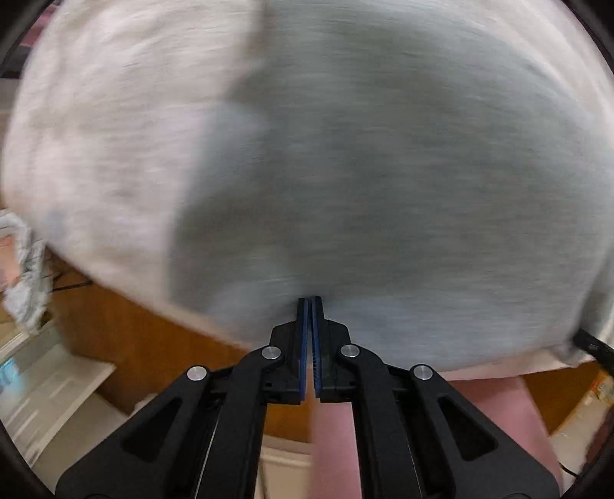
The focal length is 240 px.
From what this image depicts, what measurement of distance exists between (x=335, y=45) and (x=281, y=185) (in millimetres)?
92

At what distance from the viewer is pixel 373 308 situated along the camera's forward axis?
13.5 cm

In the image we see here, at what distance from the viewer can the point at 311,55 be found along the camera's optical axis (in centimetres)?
10.1

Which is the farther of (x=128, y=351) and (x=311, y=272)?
(x=128, y=351)

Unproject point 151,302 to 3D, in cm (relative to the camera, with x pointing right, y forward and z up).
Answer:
(-11.9, 14.9, -4.1)

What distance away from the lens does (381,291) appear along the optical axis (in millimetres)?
132

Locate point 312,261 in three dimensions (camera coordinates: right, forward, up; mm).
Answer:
(2, 130, -7)

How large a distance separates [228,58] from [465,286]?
8.14 inches

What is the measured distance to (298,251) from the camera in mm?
129

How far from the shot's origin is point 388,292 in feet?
0.431

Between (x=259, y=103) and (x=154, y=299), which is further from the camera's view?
(x=154, y=299)

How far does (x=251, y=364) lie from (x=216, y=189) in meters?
0.095

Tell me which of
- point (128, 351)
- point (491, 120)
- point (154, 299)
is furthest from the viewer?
point (128, 351)

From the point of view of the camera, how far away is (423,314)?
13.4 cm

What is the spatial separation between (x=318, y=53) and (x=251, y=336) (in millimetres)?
180

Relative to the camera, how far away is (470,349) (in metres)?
0.139

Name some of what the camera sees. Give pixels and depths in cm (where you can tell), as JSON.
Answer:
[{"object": "pale sheet", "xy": [108, 134]}, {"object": "crumpled white cloth", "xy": [27, 276]}, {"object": "grey garment", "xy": [384, 173], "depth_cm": 11.5}]

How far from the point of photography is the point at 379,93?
104 millimetres
